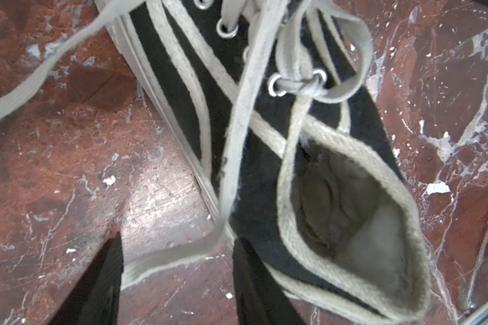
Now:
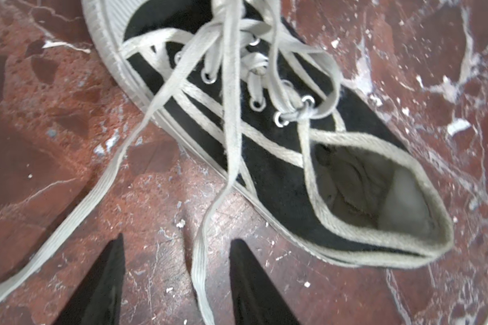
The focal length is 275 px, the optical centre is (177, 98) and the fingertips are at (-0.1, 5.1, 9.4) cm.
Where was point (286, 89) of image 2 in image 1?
[300, 47]
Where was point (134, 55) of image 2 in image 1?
out of view
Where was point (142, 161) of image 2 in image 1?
[85, 88]
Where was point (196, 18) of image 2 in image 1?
out of view
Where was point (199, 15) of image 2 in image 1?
out of view
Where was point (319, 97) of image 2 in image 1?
[333, 79]
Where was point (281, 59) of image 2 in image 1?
[304, 15]
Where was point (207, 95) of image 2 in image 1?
[193, 22]
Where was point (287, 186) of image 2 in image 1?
[254, 174]
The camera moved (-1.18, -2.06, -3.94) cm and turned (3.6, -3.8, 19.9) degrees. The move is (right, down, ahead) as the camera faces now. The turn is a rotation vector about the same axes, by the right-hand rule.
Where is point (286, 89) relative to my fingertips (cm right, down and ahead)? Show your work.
Match in image 1: (300, 47)
Lens distortion: small
Corrected for the turn = (300, 47) rotated by (-3.6, 3.8, -19.9) degrees = (298, 21)
Parallax in y = 21 - 89 = -68 px
Pixels from centre = 21 - 98 = -77 px
Depth = (focal length · move down - pixels from centre · move ahead) / parallax = (275 · (-2.06) - (-77) · (-3.94)) / (-68) = (-566.5 - 303.38) / (-68) = -869.88 / (-68) = 12.8 cm
Right of the camera = (x - centre x) · depth / focal length = (286 - 177) · 12.8 / 275 = 5.1 cm
Down from the camera = (y - centre y) · depth / focal length = (89 - 98) · 12.8 / 275 = -0.4 cm
From the fingertips = (right, down, depth) - fingertips = (5.1, -0.4, 12.8) - (-0.1, 5.1, 9.4) = (5.2, -5.5, 3.4) cm
Is that point where the fingertips would close? no
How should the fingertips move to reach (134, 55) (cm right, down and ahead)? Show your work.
Match in image 1: out of view, so can't triangulate
Depth ≈ 14.3 cm
Right of the camera = (x - centre x) · depth / focal length = (134 - 177) · 14.3 / 275 = -2.2 cm
Down from the camera = (y - centre y) · depth / focal length = (55 - 98) · 14.3 / 275 = -2.2 cm
From the fingertips = (right, down, depth) - fingertips = (-2.2, -2.2, 14.3) - (-0.1, 5.1, 9.4) = (-2.1, -7.3, 4.9) cm
Is that point where the fingertips would close? no
